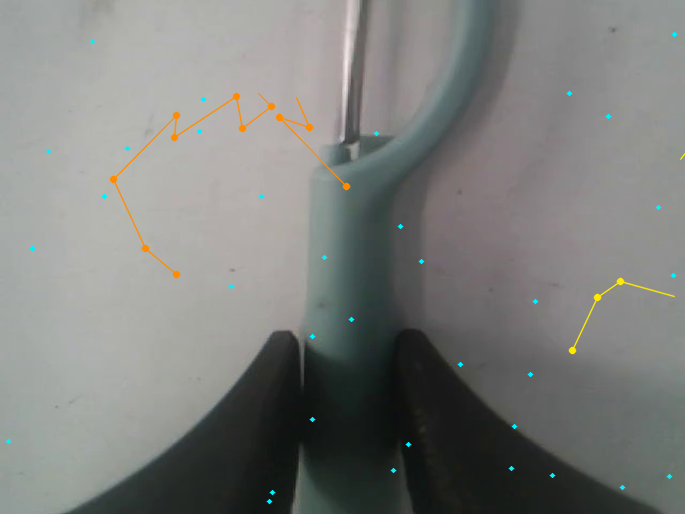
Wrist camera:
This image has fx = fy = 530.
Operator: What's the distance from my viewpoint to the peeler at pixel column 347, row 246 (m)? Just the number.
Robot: 0.108
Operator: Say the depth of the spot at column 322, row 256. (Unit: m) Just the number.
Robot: 0.110
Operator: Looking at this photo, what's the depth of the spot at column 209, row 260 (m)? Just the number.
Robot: 0.123
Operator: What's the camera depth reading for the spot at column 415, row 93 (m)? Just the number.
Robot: 0.111
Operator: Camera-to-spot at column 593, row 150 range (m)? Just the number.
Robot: 0.109
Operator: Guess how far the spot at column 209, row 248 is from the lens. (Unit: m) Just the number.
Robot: 0.123
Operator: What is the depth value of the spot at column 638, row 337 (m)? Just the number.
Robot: 0.115
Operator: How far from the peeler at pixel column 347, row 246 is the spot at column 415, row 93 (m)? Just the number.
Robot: 0.035
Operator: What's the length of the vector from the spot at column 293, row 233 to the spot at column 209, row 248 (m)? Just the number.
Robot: 0.020
